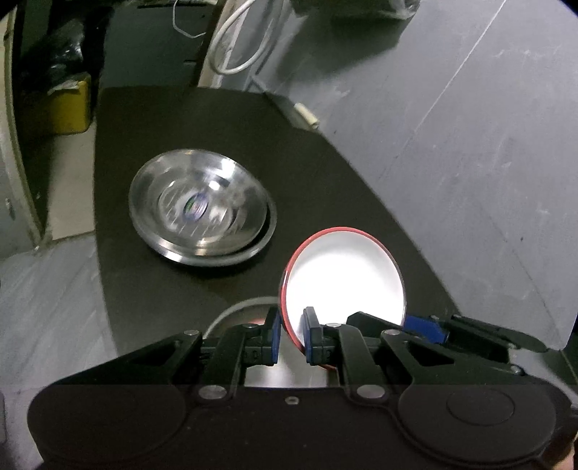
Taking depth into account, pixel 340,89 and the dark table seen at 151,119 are 40 cm apart.
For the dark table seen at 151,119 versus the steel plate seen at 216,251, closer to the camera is the steel plate.
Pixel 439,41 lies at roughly 32 cm from the camera.
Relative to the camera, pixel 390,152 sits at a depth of 48 cm.
